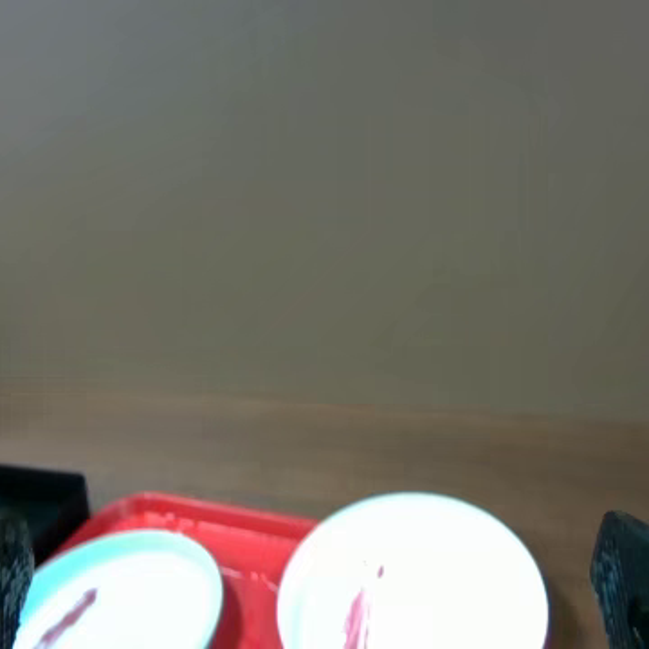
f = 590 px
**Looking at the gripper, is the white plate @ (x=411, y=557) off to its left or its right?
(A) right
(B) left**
(A)

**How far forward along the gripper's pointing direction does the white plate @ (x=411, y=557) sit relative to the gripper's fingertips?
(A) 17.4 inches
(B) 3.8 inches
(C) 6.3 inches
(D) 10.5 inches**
(D)

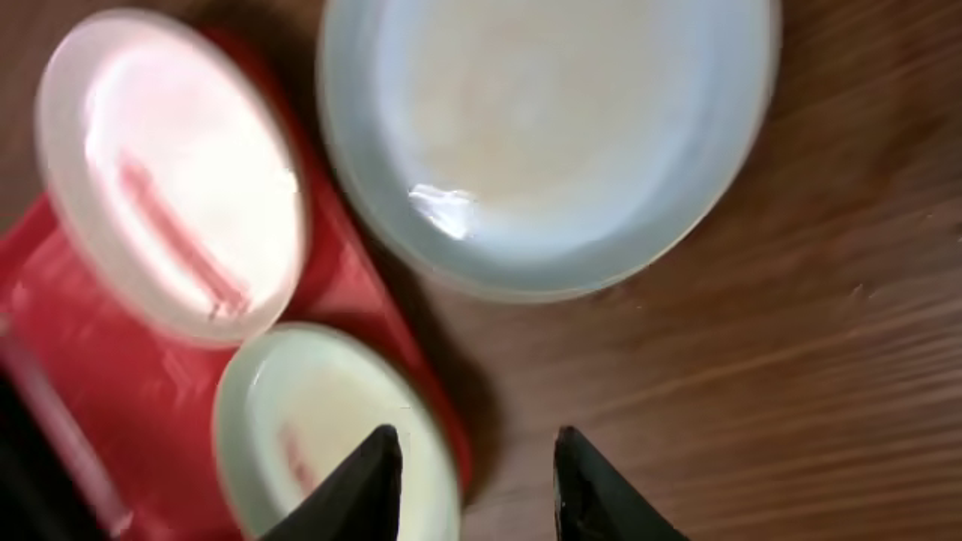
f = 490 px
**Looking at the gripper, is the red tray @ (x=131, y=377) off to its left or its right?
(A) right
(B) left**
(B)

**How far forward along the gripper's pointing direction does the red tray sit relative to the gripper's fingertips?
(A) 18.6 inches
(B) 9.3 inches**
(B)

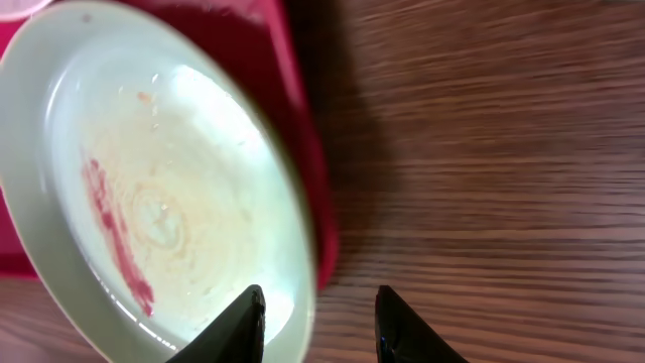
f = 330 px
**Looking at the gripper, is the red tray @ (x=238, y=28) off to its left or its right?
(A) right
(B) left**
(B)

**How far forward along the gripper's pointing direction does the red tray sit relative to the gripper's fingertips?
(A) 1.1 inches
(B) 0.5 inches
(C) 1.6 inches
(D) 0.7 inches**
(C)

